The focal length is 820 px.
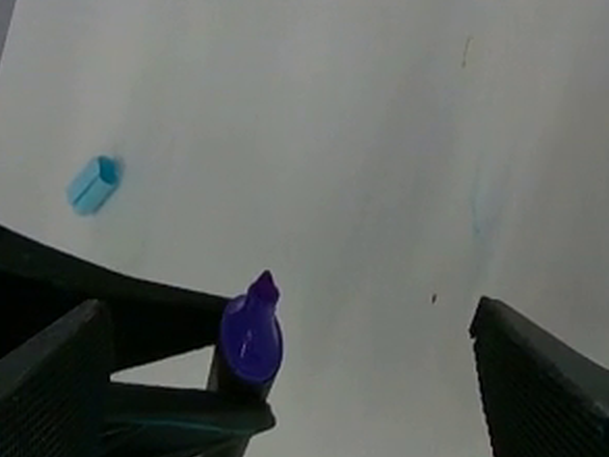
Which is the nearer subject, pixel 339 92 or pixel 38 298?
pixel 38 298

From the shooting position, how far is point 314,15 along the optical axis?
39.2 cm

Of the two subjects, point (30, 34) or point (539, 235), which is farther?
point (30, 34)

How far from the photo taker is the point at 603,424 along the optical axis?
0.294 ft

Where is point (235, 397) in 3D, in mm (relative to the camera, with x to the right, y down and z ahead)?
(-18, 44, 213)

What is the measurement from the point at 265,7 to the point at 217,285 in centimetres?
14.8

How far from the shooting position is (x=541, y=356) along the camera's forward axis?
0.375 ft

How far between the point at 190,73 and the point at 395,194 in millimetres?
185

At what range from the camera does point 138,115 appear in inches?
19.95

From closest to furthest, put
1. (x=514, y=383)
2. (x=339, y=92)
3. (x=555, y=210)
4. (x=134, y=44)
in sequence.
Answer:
(x=514, y=383), (x=555, y=210), (x=339, y=92), (x=134, y=44)

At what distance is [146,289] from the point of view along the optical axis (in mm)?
220

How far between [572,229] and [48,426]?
207mm

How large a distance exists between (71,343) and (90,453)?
2.2 cm

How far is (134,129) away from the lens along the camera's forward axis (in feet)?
1.67

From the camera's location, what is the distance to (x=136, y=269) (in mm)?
481

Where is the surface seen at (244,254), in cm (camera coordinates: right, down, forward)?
(-3.0, 1.3, 40.5)

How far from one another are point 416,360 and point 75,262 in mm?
150

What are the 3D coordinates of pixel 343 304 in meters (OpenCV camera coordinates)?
(0.017, 0.032, 0.349)

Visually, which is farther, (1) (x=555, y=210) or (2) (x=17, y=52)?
(2) (x=17, y=52)

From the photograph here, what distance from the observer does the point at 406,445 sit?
12.31 inches

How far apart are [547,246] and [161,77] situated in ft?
0.95

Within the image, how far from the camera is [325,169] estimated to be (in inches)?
14.59

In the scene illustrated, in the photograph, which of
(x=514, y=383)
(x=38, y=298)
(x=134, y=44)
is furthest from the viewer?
(x=134, y=44)
